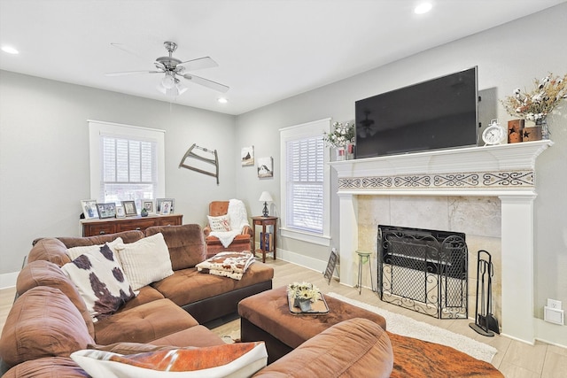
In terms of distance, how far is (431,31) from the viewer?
2.74 metres

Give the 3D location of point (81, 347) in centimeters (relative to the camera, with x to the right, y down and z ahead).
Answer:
(-72, 57, 97)

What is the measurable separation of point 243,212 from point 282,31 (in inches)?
132

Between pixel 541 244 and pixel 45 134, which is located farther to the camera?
pixel 45 134

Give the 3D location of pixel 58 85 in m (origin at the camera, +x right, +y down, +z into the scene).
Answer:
(-3.31, -1.53, 4.00)

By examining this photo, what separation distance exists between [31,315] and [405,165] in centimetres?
322

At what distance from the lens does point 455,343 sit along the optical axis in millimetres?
2320

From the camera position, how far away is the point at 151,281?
2.51m

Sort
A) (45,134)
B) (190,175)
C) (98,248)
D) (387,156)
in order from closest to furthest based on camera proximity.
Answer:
(98,248) < (387,156) < (45,134) < (190,175)

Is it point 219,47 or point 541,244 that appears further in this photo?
point 219,47

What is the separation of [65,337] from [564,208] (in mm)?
3438

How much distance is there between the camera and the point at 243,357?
0.78 m

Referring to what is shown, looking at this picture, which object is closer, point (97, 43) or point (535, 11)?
point (535, 11)

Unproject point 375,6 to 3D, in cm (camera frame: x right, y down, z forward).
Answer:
(80, -159, 237)

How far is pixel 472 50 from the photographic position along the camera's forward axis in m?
2.79

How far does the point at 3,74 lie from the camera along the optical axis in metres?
3.62

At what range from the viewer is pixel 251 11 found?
2422 millimetres

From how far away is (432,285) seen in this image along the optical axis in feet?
10.1

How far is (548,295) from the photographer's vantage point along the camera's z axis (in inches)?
94.0

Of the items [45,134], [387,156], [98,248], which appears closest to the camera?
[98,248]

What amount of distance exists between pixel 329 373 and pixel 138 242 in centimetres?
235

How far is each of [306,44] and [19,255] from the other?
4.71 m

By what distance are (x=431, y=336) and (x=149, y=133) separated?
497cm
